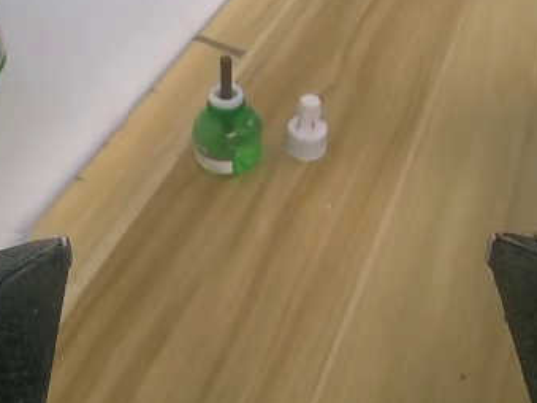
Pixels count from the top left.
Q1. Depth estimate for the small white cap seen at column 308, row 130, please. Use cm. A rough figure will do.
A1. approx. 39 cm

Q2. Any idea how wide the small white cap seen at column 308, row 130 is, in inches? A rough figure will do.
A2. approx. 1 in

